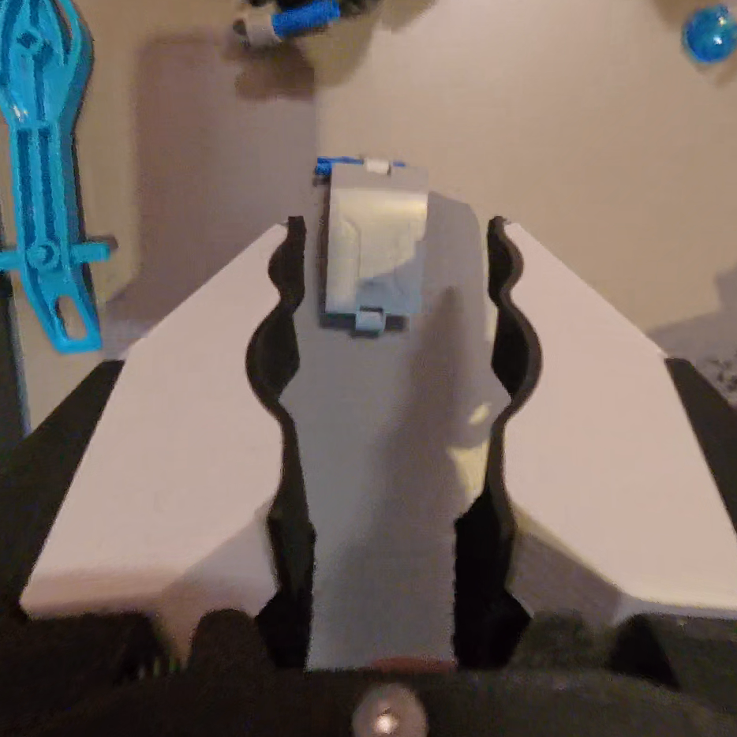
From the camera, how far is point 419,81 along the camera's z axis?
168mm

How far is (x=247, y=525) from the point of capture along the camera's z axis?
0.236 ft

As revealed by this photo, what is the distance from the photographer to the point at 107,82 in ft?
0.539

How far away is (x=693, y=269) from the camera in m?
0.181

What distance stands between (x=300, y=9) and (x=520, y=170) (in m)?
0.073

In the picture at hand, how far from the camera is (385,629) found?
0.628ft

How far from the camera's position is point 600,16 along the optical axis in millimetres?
168

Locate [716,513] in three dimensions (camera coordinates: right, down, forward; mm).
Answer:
(39, 16, 72)

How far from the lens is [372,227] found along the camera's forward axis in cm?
15.9

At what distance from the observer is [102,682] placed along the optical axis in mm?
61

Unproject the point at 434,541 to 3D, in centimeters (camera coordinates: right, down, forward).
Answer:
(1.9, 4.7, 18.9)

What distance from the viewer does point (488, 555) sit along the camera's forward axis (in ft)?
0.623

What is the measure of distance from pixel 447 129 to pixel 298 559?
4.90 inches

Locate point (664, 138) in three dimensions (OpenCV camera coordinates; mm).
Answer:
(87, -68, 174)
